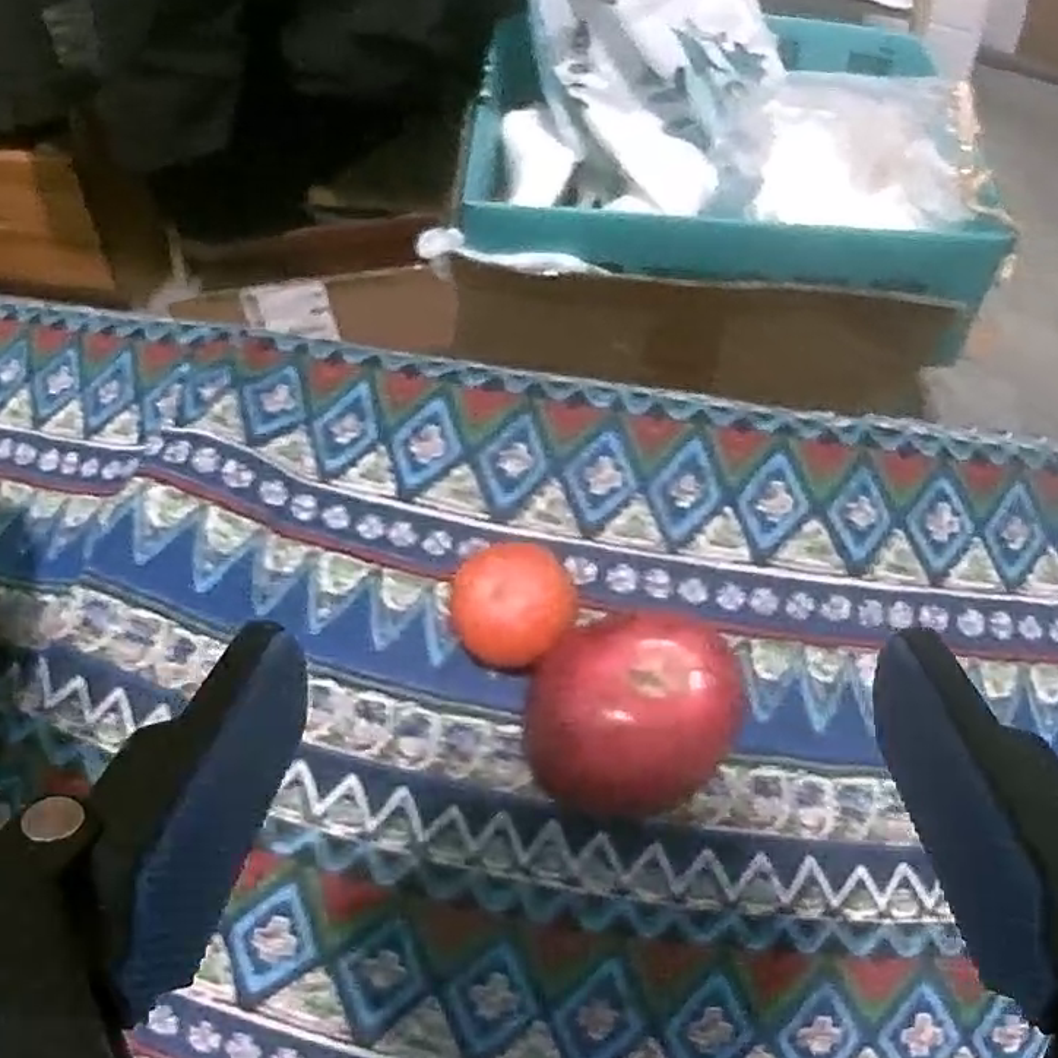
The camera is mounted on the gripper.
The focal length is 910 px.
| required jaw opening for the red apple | 0.068 m |
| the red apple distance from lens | 0.262 m |
